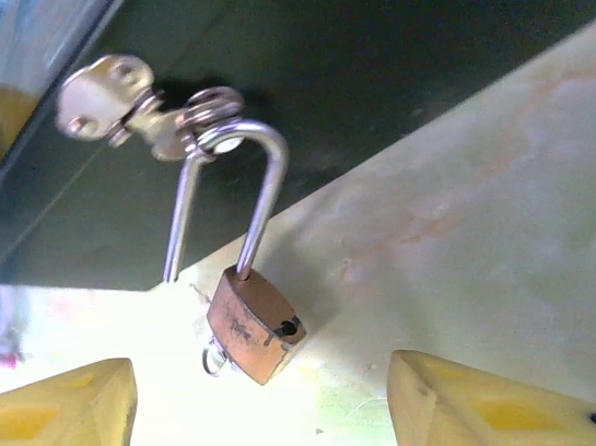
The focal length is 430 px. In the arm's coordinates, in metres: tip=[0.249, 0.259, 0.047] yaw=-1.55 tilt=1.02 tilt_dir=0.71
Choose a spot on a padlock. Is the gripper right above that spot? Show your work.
Padlock: at (256, 326)
Spot straight below the gripper: (358, 365)
Gap right in the image ≈ -0.019 m
Gap up in the image ≈ 0.011 m
Image right, in the arm's axes = (cos(yaw), sin(yaw)) = (cos(-1.55), sin(-1.55)) = (0.021, -1.000)
Image up, in the arm's axes = (-sin(yaw), cos(yaw)) = (1.000, 0.021)
Move = gap right × image right + gap up × image up = -0.019 × (0.021, -1.000) + 0.011 × (1.000, 0.021) = (0.011, 0.019) m
Target = tip + move = (0.249, 0.259) + (0.011, 0.019) = (0.260, 0.278) m
Distance to move = √(0.011² + 0.019²) = 0.022 m
Lined up (within 0.02 m)? 0.022 ≥ 0.02, so no
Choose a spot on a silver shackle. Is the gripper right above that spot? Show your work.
Silver shackle: at (200, 145)
Spot straight below the gripper: (358, 365)
Gap right in the image ≈ 0.006 m (measured parallel to the ground, though from here the point appears left of the landing spot)
Gap up in the image ≈ 0.047 m
Image right, in the arm's axes = (cos(yaw), sin(yaw)) = (cos(-1.55), sin(-1.55)) = (0.021, -1.000)
Image up, in the arm's axes = (-sin(yaw), cos(yaw)) = (1.000, 0.021)
Move = gap right × image right + gap up × image up = 0.006 × (0.021, -1.000) + 0.047 × (1.000, 0.021) = (0.047, -0.005) m
Target = tip + move = (0.249, 0.259) + (0.047, -0.005) = (0.296, 0.254) m
Distance to move = √(0.047² + (-0.005)²) = 0.047 m
Lined up (within 0.02 m)? 0.047 ≥ 0.02, so no
